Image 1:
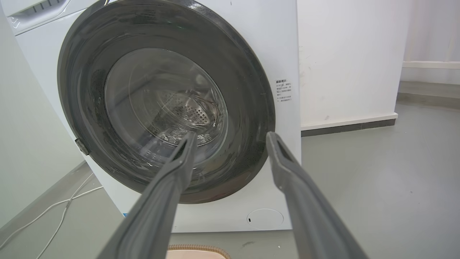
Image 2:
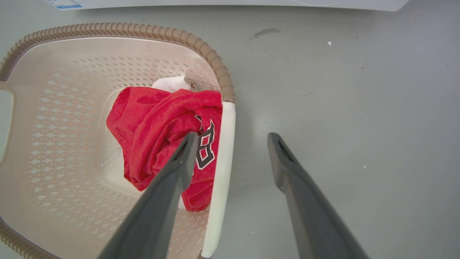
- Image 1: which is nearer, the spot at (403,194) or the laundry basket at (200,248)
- The laundry basket at (200,248).
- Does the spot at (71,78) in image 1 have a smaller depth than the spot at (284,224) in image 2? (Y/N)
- N.
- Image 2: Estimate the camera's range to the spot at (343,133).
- 26 cm.
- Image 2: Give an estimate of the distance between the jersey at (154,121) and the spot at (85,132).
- 20 cm.
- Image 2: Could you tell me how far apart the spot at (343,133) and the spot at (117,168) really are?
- 39 cm.
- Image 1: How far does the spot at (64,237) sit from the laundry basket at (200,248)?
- 75 cm.
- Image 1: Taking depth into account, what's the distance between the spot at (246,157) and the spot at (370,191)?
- 56 cm.
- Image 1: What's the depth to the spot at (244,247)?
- 58 cm.
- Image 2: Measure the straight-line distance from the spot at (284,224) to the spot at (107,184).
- 31 cm.
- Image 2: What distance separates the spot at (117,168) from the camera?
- 32 cm.
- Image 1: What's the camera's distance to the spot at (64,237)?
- 76 cm.
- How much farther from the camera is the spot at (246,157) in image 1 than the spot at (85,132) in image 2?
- 8 cm.
